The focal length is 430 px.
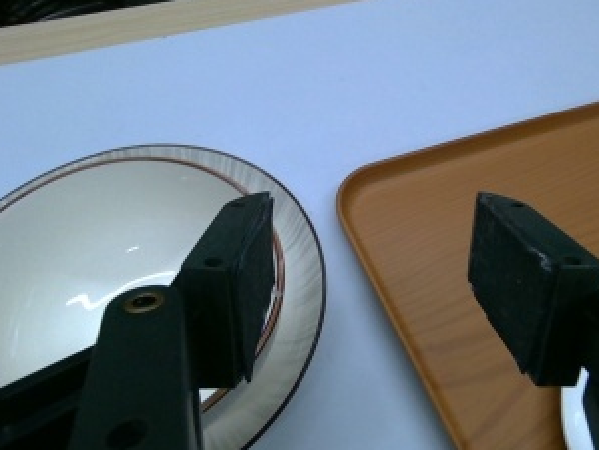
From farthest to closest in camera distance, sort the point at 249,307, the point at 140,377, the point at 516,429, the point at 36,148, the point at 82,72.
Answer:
the point at 82,72, the point at 36,148, the point at 516,429, the point at 249,307, the point at 140,377

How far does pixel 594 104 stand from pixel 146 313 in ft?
1.124

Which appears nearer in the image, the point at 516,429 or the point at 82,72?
the point at 516,429

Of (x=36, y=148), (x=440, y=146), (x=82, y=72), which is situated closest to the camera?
(x=440, y=146)

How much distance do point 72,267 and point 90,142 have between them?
142 mm

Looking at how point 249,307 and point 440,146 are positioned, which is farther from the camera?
point 440,146

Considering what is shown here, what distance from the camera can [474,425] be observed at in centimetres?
18.1

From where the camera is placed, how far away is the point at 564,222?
244 millimetres

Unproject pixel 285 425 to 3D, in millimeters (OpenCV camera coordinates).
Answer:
(-6, 87, 187)

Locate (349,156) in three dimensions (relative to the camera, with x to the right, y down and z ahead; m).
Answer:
(0.034, -0.045, 0.285)

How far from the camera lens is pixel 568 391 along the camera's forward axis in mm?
178

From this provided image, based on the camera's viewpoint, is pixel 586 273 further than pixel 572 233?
No

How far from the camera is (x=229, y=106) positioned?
317 mm

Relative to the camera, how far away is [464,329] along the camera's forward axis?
20.8 cm

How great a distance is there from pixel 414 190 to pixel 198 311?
208 millimetres

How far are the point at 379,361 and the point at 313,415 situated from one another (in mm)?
39

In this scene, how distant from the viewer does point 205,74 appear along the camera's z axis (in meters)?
0.341

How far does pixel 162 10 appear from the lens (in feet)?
1.411

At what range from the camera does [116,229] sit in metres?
0.190

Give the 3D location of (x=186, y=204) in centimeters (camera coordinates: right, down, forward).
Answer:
(-4.7, -0.9, 18.6)

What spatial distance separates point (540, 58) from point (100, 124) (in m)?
0.352

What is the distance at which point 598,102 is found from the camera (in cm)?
29.5

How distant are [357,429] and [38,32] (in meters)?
0.429
